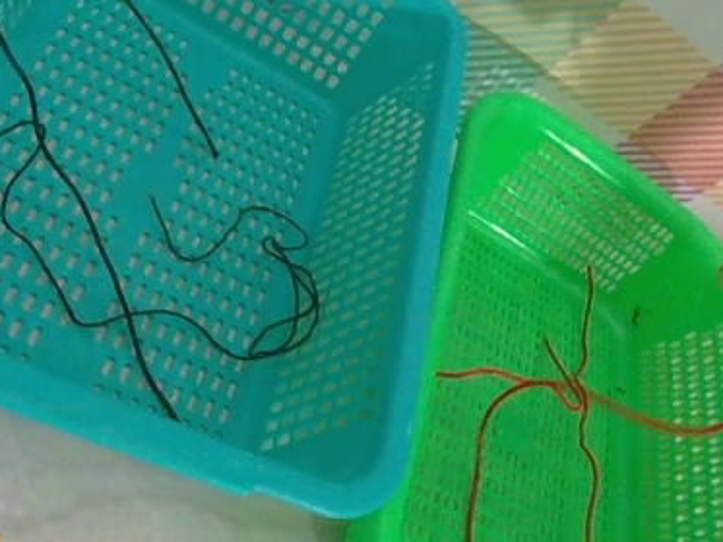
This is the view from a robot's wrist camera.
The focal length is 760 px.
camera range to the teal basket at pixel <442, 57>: 18.5 inches.
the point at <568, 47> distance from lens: 21.6 inches.
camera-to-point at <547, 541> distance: 18.2 inches.
